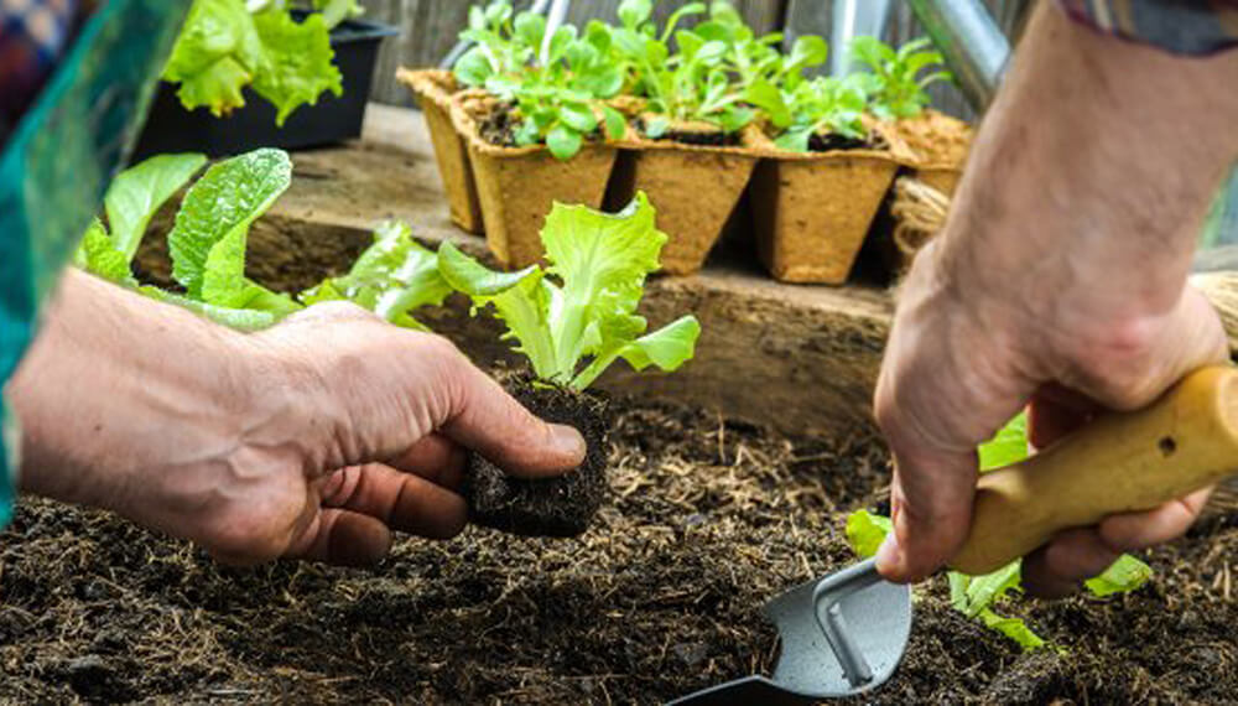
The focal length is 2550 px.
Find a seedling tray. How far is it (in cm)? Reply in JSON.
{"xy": [263, 114], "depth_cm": 130.3}
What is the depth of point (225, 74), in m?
1.193
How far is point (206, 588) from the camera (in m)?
0.925
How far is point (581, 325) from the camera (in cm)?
97.9
